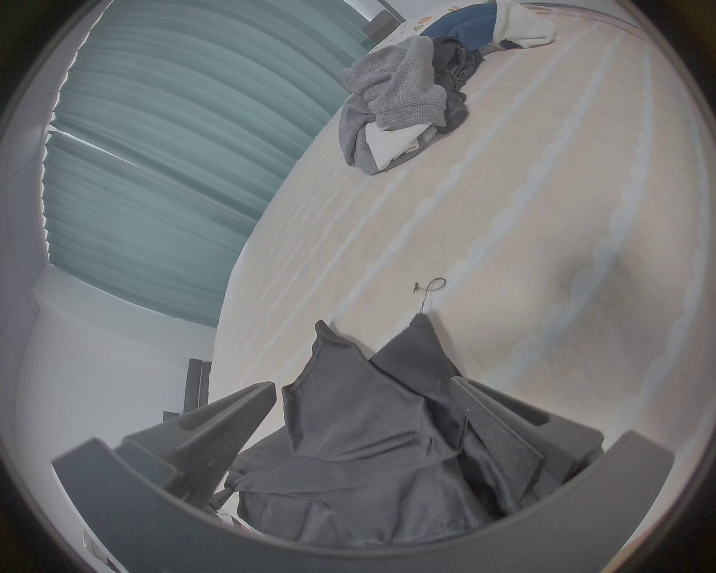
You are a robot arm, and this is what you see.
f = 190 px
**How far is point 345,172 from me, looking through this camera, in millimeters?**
377 millimeters, roughly.

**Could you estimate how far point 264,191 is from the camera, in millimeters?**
Close to 1237 millimeters.

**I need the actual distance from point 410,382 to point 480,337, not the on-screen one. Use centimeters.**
The distance is about 6 centimeters.

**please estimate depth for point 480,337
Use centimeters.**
12 centimeters.

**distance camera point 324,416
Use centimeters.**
19 centimeters, roughly.

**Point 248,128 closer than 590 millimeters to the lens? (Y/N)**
N.

